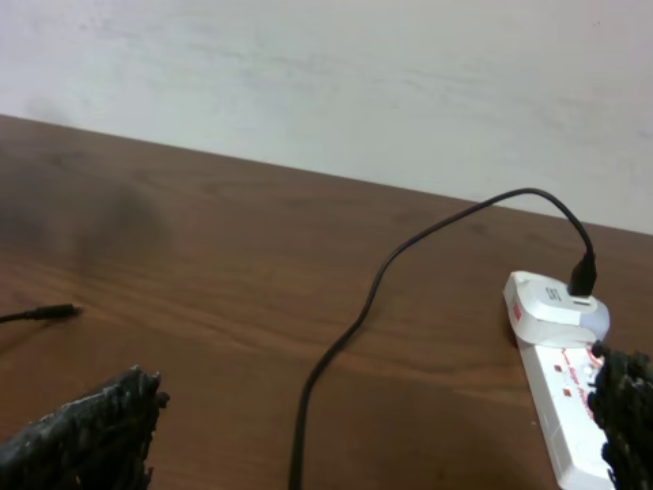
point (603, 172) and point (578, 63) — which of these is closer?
point (578, 63)

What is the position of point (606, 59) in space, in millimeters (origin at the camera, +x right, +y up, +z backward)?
(324, 216, -483)

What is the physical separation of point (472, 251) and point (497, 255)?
1.07 inches

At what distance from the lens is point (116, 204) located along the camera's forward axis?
49.0 centimetres

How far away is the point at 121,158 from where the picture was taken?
0.59 metres

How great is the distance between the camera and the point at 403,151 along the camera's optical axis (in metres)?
0.59

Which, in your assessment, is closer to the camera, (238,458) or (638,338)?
(238,458)

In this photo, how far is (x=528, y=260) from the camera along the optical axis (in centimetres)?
46.1

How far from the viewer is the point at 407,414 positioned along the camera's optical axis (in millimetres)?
286

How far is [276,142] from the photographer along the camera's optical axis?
60.8cm

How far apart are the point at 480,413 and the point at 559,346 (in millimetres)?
79

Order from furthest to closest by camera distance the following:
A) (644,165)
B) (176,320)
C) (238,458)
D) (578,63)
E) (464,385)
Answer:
(644,165) → (578,63) → (176,320) → (464,385) → (238,458)

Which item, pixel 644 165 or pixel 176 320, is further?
pixel 644 165

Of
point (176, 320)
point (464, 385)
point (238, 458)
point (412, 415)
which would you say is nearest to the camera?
point (238, 458)

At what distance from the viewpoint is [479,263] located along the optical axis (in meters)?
0.45

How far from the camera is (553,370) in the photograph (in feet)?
0.95

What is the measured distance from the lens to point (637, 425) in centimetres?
7.6

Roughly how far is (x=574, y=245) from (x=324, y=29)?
39.4 cm

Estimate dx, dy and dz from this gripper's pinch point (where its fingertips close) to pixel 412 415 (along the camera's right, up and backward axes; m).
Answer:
(0.049, -0.077, -0.191)

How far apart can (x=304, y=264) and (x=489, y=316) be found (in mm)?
175

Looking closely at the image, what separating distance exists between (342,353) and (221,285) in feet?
0.41

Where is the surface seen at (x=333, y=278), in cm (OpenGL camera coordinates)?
(0.8, -3.1, -40.8)

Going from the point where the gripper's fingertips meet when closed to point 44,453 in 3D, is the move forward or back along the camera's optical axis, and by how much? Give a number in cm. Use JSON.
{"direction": "back", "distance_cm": 2.5}

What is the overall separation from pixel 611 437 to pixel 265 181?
0.52 m

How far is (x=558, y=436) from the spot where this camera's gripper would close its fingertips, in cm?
22.4

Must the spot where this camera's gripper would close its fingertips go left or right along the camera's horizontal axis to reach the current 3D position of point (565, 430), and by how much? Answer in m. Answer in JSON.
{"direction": "right", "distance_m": 0.135}

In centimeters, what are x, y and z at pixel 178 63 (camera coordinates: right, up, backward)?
(-18.8, 23.3, -57.9)
